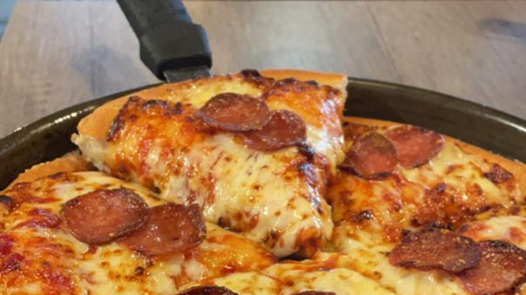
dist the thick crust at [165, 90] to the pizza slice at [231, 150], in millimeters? The pizza slice at [231, 150] lies at a distance from the thick crust at [165, 90] of about 57 mm.
